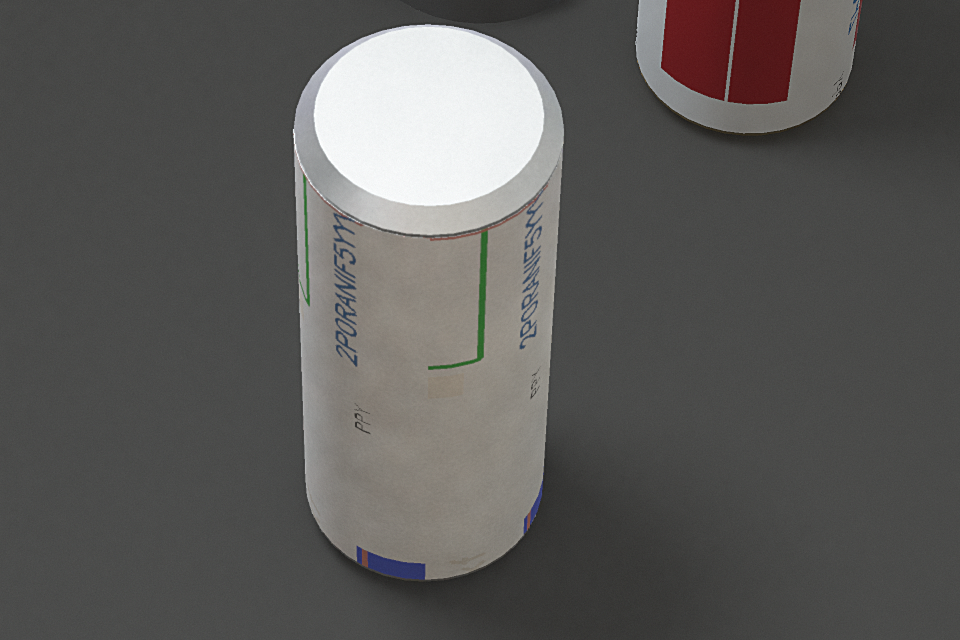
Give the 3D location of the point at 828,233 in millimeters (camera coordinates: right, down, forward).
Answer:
(83, -21, 874)

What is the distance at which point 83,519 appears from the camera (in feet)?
2.699

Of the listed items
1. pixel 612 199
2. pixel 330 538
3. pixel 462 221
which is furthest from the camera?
pixel 612 199

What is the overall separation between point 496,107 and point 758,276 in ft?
0.526

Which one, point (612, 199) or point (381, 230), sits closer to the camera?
point (381, 230)

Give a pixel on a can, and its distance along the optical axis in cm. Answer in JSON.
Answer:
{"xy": [426, 296], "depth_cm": 72.4}

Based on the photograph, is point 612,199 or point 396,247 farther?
point 612,199

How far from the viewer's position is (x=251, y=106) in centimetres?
89.3

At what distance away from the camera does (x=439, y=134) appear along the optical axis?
0.717 m

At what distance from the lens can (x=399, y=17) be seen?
0.911m

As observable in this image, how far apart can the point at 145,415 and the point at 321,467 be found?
0.062 meters

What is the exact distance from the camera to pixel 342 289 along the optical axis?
0.732 meters

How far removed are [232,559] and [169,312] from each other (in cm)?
7.0

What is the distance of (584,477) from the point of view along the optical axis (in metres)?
0.832

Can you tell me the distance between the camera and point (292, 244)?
86.9 centimetres

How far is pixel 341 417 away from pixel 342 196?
74 mm

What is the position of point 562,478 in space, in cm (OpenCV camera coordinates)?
(1.9, 3.6, 83.2)

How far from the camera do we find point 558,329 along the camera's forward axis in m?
0.856
